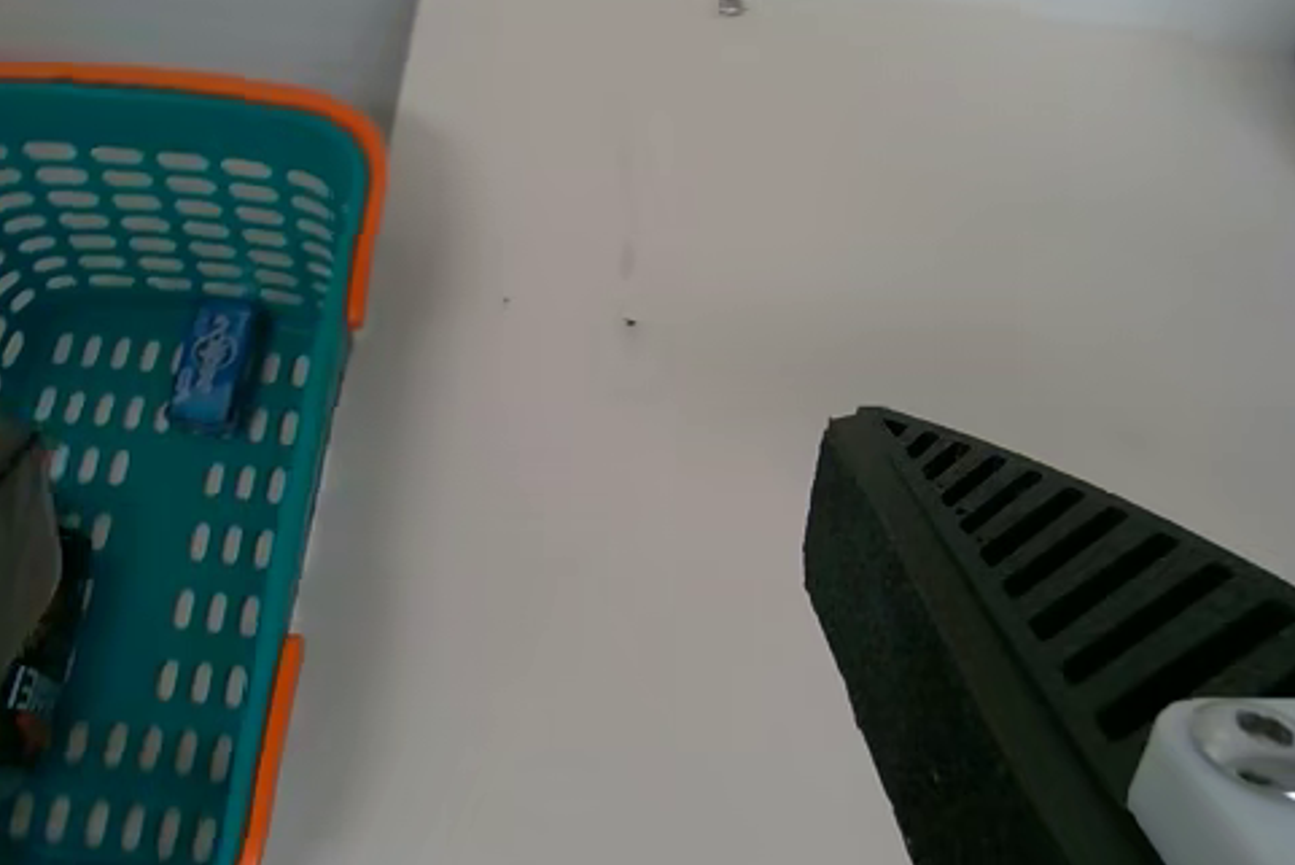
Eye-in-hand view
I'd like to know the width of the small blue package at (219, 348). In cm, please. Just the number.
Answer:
4.2
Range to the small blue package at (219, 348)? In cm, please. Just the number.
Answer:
60.6
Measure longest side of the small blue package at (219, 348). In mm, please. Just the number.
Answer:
79
